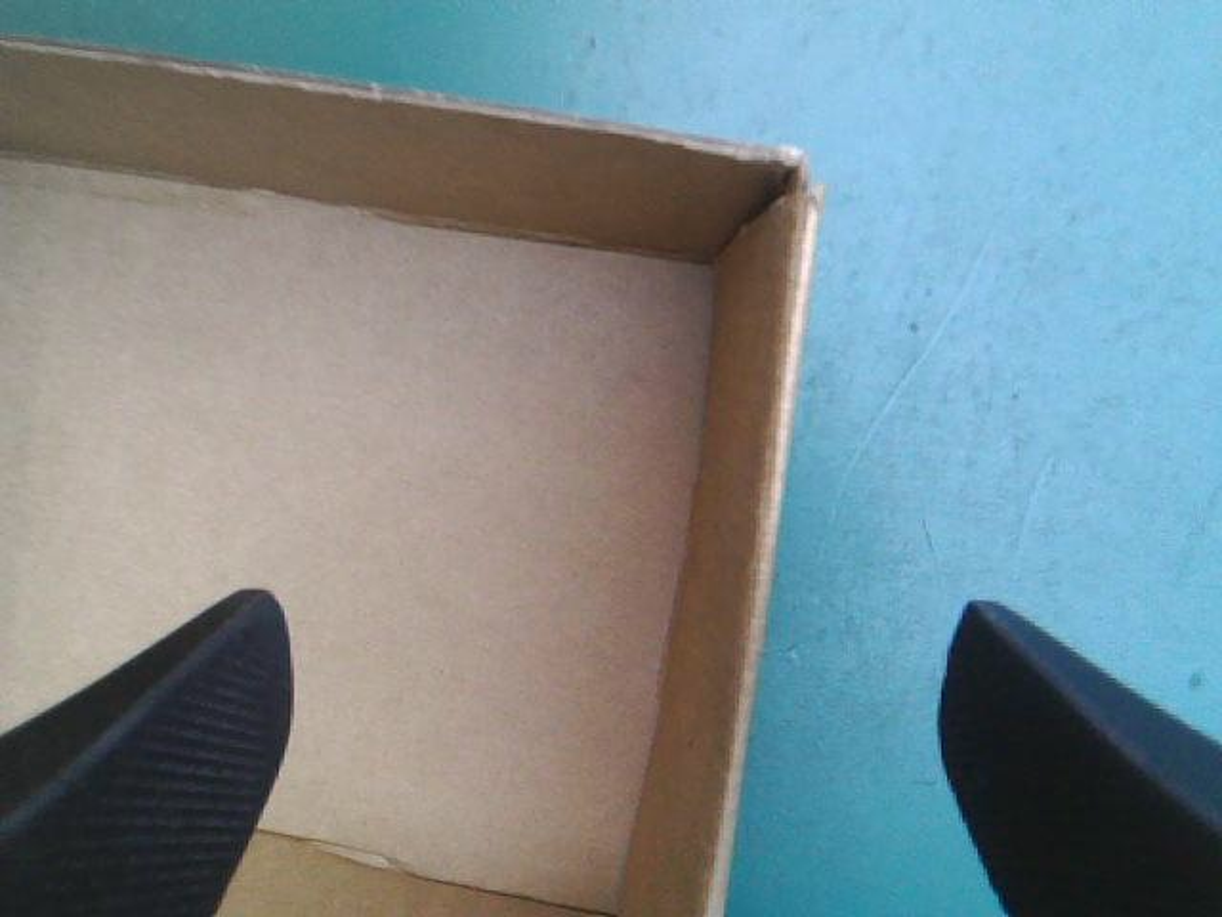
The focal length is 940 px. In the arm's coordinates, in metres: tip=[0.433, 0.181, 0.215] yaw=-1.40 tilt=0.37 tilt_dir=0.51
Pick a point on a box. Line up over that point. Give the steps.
Box: pixel (430, 367)
Where the gripper would land: (674, 525)
Offset right in the image: about -0.067 m
Offset up in the image: about 0.042 m
Image right, in the arm's axes = (cos(yaw), sin(yaw)) = (cos(-1.40), sin(-1.40)) = (0.170, -0.985)
Image up, in the arm's axes = (-sin(yaw), cos(yaw)) = (0.985, 0.170)
Move = offset right * image right + offset up * image up = -0.067 * (0.170, -0.985) + 0.042 * (0.985, 0.170) = (0.030, 0.073) m
New position = tip + move = (0.433, 0.181) + (0.030, 0.073) = (0.463, 0.254) m
Length of the move = sqrt(0.030^2 + 0.073^2) = 0.079 m
Lined up to begin with (within 0.02 m)? 0.079 >= 0.02, so no
